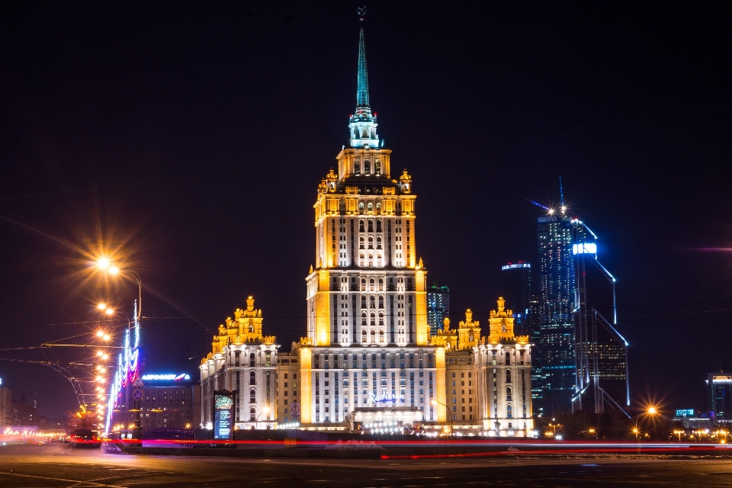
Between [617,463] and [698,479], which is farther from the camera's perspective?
[617,463]

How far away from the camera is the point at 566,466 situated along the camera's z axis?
204 ft

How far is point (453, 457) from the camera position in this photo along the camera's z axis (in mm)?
79000

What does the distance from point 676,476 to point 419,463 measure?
19574 mm

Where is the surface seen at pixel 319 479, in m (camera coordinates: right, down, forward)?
(-2.14, 10.74, 50.44)

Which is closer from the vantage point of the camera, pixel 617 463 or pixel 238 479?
pixel 238 479

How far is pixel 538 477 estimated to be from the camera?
5150 centimetres

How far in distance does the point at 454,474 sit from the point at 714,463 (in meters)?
20.7

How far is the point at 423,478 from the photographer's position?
5106cm

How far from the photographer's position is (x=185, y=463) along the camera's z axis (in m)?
66.6

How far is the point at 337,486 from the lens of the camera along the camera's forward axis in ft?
151

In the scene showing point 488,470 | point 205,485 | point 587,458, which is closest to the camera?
point 205,485

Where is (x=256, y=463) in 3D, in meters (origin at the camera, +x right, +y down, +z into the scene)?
(-6.69, 13.44, 67.50)

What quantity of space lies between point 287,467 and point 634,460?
22.2 metres

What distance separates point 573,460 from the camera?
71.1 metres

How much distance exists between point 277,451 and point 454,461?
593 inches

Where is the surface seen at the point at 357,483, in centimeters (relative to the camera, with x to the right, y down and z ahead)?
(-35, 1038, 4794)

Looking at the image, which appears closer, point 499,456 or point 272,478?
point 272,478

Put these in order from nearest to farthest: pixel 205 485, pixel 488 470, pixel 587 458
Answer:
pixel 205 485
pixel 488 470
pixel 587 458

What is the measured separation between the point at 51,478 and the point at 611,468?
1134 inches

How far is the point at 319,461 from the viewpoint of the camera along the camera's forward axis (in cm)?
7044

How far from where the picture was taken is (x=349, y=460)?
240ft

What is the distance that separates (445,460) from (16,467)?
27126mm
